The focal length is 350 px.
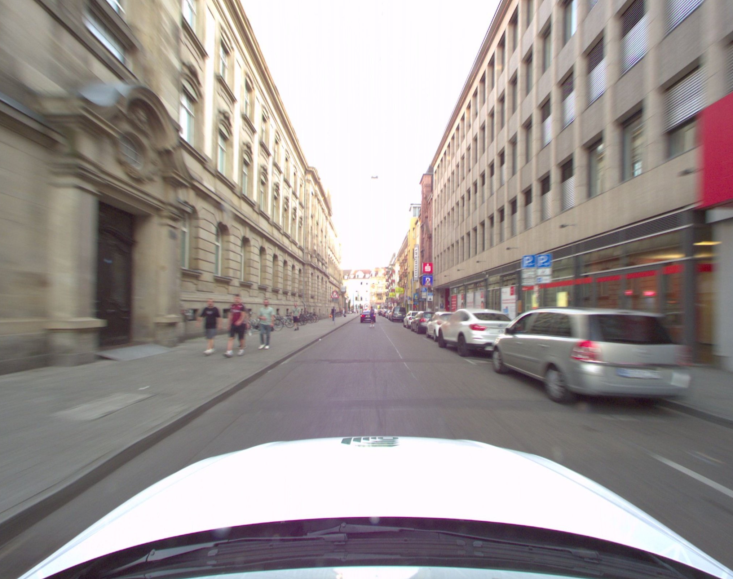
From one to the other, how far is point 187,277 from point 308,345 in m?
5.68

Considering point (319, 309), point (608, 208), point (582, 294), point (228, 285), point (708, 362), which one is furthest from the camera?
point (319, 309)

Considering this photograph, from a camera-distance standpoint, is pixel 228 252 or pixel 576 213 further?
pixel 228 252

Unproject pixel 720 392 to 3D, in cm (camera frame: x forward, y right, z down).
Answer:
(604, 617, 178)

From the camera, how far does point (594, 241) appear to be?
491 inches

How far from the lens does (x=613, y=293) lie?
13175 millimetres

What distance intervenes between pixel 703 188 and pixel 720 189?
1.26 ft

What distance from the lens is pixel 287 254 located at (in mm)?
31600

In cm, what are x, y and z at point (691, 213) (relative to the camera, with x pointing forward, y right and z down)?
(886, 813, -187)

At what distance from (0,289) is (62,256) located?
132 centimetres

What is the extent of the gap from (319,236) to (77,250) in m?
40.4

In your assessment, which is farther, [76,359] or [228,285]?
[228,285]

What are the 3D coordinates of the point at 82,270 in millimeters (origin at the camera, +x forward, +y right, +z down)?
(7772, -6309, -398)

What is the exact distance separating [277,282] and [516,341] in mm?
23954

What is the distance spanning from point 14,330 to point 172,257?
4.99 meters

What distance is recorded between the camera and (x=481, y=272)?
24.0 m

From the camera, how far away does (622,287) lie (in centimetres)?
1339

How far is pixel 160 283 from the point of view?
10.9 meters

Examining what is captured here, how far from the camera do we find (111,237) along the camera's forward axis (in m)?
9.83

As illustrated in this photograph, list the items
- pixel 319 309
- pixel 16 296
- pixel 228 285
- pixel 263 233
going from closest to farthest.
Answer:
1. pixel 16 296
2. pixel 228 285
3. pixel 263 233
4. pixel 319 309

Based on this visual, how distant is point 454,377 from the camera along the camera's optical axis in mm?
7753

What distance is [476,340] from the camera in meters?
10.9
